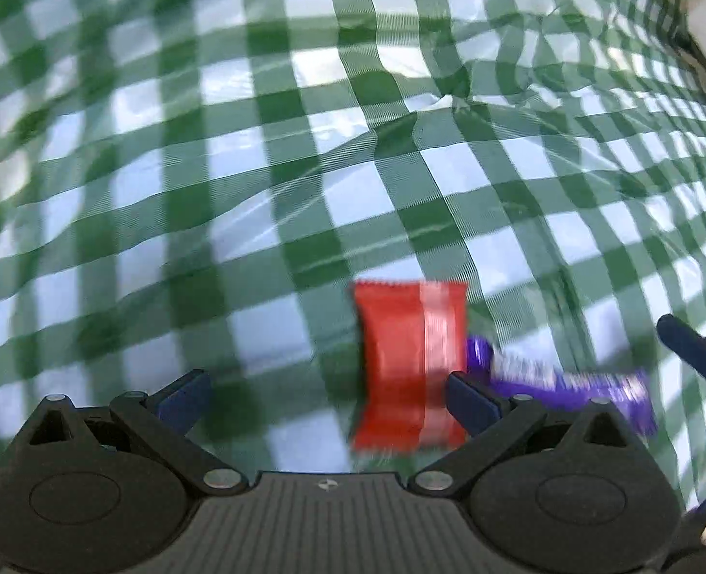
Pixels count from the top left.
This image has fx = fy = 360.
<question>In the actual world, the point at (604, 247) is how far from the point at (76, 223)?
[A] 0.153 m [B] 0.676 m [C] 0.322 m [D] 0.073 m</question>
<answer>[C]</answer>
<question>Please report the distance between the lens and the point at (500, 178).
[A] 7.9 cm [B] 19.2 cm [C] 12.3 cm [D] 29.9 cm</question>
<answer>[B]</answer>
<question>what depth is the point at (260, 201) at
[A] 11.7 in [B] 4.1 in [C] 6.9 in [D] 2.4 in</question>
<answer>[C]</answer>
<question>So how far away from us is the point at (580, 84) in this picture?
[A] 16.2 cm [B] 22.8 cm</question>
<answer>[B]</answer>
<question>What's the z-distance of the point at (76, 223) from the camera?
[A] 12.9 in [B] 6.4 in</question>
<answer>[B]</answer>
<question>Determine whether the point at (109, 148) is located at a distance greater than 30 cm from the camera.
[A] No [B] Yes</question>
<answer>[A]</answer>
